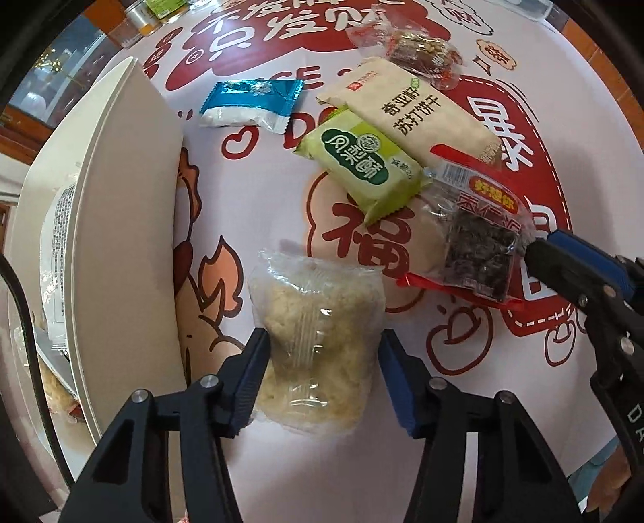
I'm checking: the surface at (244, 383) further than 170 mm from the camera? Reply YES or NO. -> NO
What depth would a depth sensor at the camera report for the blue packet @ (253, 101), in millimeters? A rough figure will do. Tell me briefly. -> The blue packet @ (253, 101) has a depth from the camera of 133 mm.
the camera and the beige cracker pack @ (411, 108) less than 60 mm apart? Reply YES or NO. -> NO
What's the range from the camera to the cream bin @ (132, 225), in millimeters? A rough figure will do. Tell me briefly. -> In camera coordinates, the cream bin @ (132, 225) has a depth of 104 mm.
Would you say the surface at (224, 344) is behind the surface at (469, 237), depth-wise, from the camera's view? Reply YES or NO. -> YES
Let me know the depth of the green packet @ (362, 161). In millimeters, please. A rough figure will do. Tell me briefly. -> The distance from the camera to the green packet @ (362, 161) is 120 mm.
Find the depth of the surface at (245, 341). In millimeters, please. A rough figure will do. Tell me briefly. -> The range from the camera to the surface at (245, 341) is 138 mm.
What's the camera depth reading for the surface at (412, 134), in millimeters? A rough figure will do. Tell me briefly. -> From the viewpoint of this photo, the surface at (412, 134) is 122 mm away.
